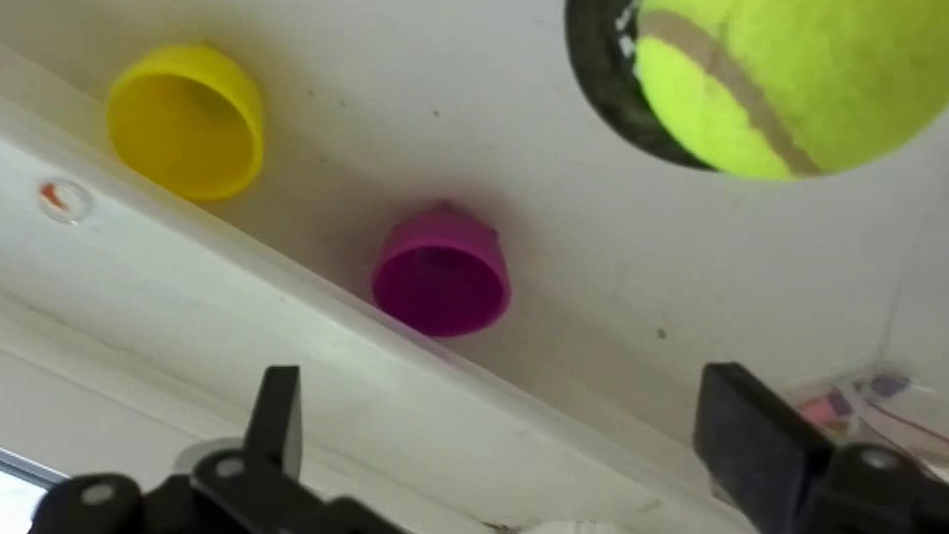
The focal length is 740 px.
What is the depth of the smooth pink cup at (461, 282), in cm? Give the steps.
True size ≈ 5.9 cm
Edges: (385, 244), (507, 305)
Size in pixels = √((507 − 385)² + (305 − 244)²) = 136 px
Distance from the camera = focal length × true size / size in pixels = 740 × 5.9 / 136 = 32.1 cm
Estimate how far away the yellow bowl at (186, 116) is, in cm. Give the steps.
True size ≈ 6.0 cm
Edges: (107, 122), (263, 122)
Size in pixels = 263 − 107 = 156 px
Distance from the camera = focal length × true size / size in pixels = 740 × 6.0 / 156 = 28.5 cm
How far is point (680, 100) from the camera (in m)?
0.15
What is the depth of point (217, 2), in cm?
27.2
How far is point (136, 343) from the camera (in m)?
0.32
